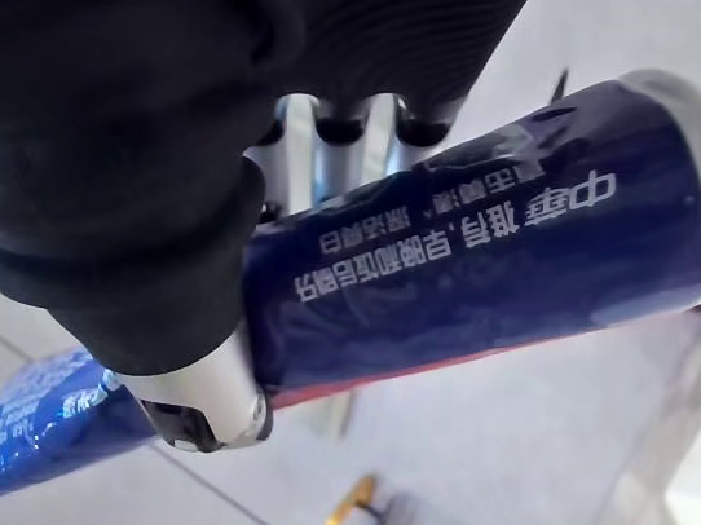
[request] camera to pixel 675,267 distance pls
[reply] 8.3 centimeters
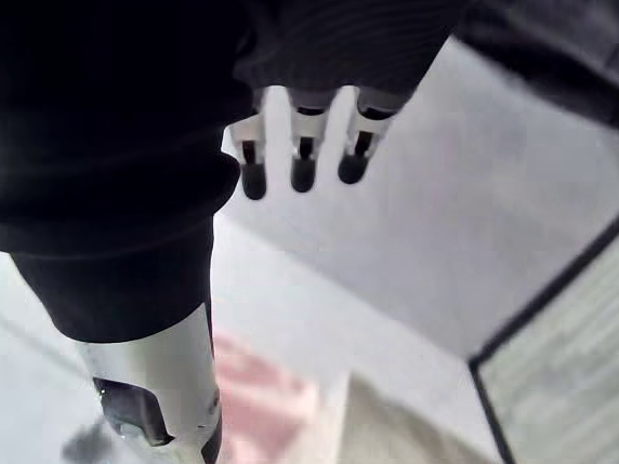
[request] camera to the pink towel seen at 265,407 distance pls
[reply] 69.0 centimeters
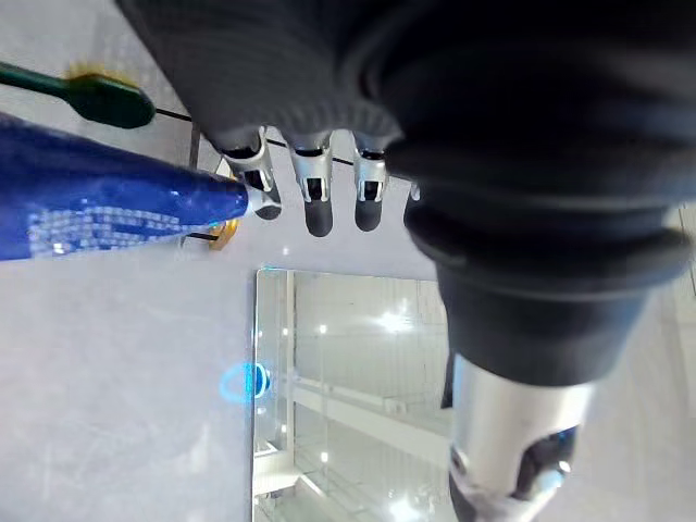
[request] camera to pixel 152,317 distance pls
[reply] 39.0 centimeters
